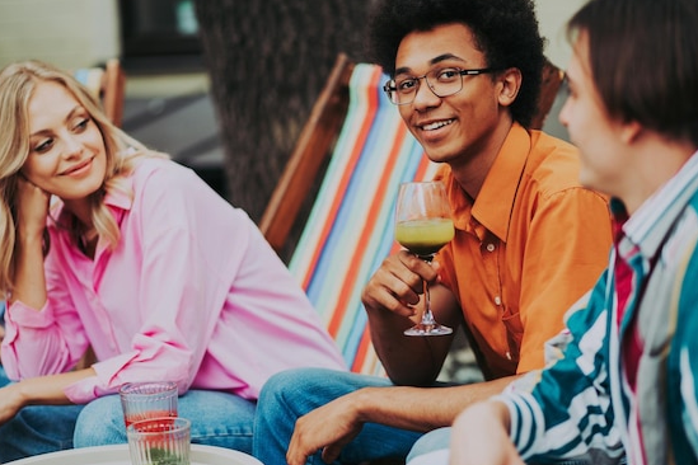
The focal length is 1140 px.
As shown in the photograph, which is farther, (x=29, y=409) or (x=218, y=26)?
(x=218, y=26)

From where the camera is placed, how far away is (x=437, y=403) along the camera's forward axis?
97.0 inches

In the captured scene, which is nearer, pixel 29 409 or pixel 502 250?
pixel 502 250

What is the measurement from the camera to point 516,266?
2686mm

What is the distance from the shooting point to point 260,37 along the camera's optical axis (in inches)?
216

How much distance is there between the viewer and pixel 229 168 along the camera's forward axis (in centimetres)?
571

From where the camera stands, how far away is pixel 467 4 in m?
2.86

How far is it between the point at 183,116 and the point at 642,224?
307 inches

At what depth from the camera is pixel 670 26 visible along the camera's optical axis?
1.76m

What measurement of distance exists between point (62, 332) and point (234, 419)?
0.82 m

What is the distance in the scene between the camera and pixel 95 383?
121 inches

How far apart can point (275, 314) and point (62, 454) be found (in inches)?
34.8

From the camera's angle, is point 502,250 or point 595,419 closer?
point 595,419

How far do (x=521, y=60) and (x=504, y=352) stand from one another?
75 cm

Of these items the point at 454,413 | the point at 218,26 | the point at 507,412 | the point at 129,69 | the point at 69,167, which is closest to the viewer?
the point at 507,412

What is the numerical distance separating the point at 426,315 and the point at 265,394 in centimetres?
45

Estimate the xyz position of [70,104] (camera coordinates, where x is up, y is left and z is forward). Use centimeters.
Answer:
(37, 82, 334)

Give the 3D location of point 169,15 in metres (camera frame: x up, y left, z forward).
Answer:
(1.88, 1.56, 9.90)

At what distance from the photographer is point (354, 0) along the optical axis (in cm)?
538

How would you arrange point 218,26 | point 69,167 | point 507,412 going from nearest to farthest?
point 507,412 < point 69,167 < point 218,26

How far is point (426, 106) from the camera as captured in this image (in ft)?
9.24

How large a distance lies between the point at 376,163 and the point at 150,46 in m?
6.04

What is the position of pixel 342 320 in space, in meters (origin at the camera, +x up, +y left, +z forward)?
(-0.30, 0.02, 3.87)
